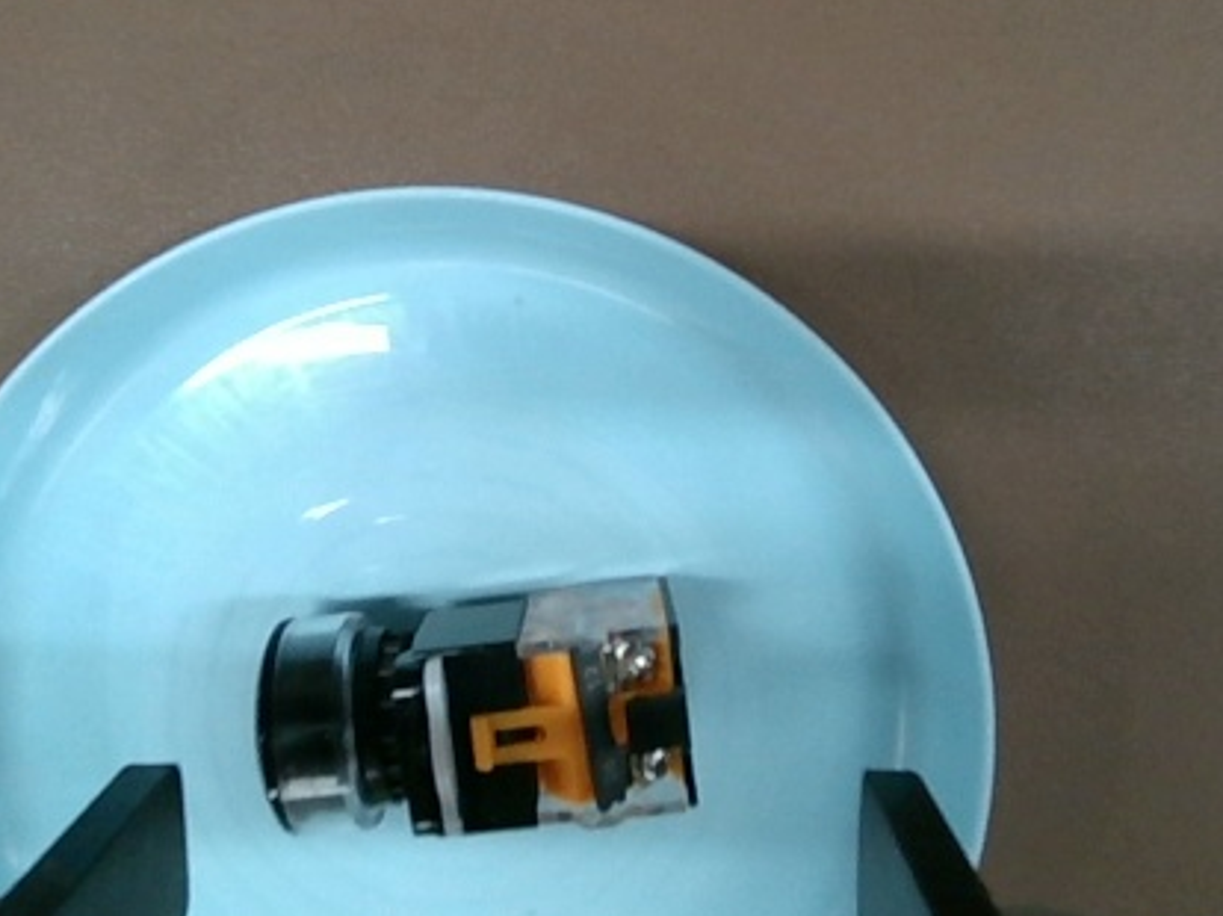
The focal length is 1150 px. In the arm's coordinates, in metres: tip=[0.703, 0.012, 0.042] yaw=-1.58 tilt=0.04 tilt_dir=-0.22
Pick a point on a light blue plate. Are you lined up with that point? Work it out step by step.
Light blue plate: pixel (429, 394)
Where the gripper would land: (526, 806)
Offset right in the picture ≈ -0.017 m
Offset up in the picture ≈ 0.063 m
Picture right, in the arm's axes = (cos(yaw), sin(yaw)) = (cos(-1.58), sin(-1.58)) = (-0.009, -1.000)
Picture up, in the arm's axes = (-sin(yaw), cos(yaw)) = (1.000, -0.009)
Move = offset right × picture right + offset up × picture up = -0.017 × (-0.009, -1.000) + 0.063 × (1.000, -0.009) = (0.063, 0.016) m
Target = tip + move = (0.703, 0.012) + (0.063, 0.016) = (0.766, 0.028) m
Length of the move = √(0.063² + 0.016²) = 0.065 m
Lined up (within 0.02 m)? 0.065 ≥ 0.02, so no
